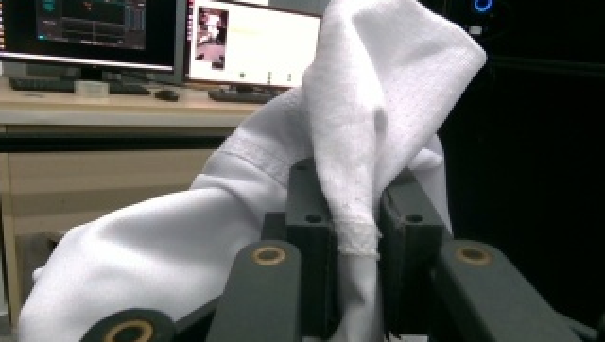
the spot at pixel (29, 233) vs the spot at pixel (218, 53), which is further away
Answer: spot at pixel (218, 53)
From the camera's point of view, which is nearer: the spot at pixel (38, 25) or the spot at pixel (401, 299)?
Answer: spot at pixel (401, 299)
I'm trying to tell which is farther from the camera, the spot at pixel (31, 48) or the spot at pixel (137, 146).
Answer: spot at pixel (31, 48)
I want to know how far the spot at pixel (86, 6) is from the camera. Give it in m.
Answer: 1.49
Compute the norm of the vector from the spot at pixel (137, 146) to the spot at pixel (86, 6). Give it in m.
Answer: 0.78
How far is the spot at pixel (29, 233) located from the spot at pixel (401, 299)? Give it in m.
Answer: 1.49
